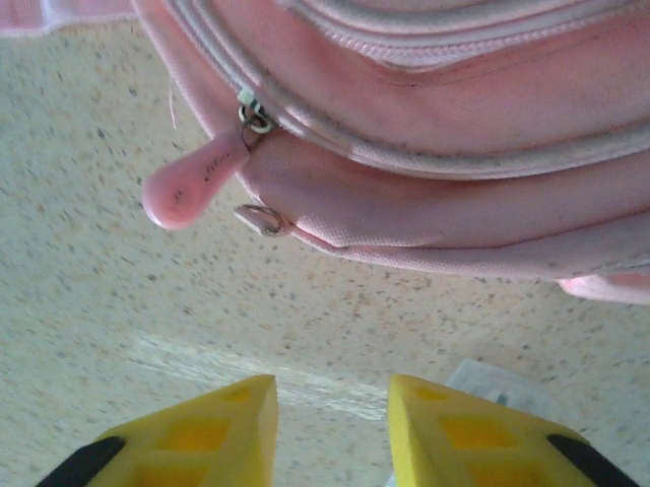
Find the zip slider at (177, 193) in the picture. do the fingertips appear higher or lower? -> lower
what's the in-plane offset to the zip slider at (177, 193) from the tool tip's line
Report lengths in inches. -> left by 1.4 inches, then up by 1.7 inches
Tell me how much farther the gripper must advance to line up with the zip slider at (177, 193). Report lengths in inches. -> around 0.6 inches
